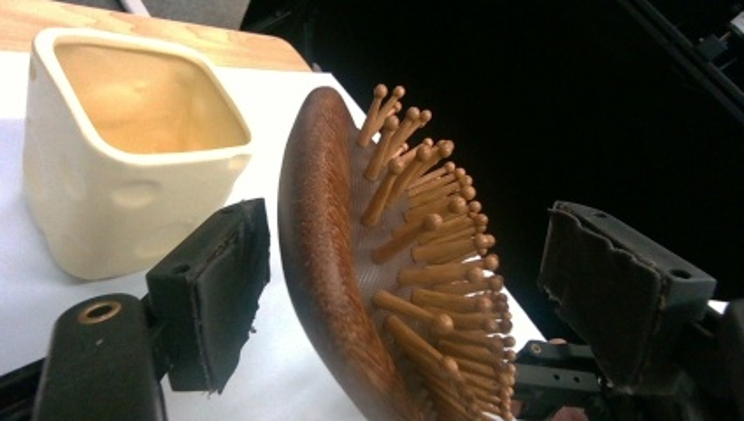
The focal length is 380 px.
A grasp on the cream square cup at 116,197 requires a jaw opening of about 10.7 centimetres.
